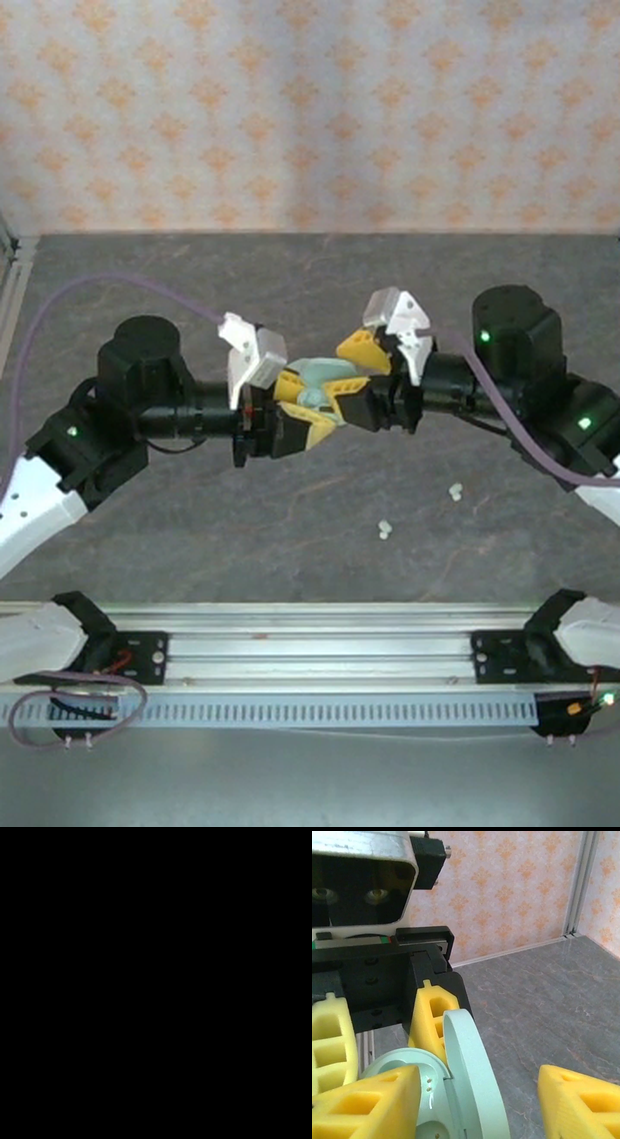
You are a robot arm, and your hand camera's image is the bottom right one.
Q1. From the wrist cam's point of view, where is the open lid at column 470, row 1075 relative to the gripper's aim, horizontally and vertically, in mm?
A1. left: 3, then up: 14

